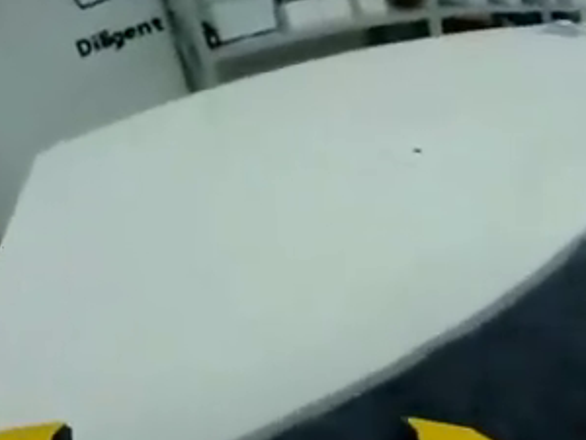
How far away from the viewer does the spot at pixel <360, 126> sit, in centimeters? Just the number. 52.9
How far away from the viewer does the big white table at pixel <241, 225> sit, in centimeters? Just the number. 36.2
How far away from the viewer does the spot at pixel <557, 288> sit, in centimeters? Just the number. 23.4
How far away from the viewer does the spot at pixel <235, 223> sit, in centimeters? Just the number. 36.6
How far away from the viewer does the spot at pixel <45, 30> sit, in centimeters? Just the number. 186.4
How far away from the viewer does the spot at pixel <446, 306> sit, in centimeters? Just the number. 24.4
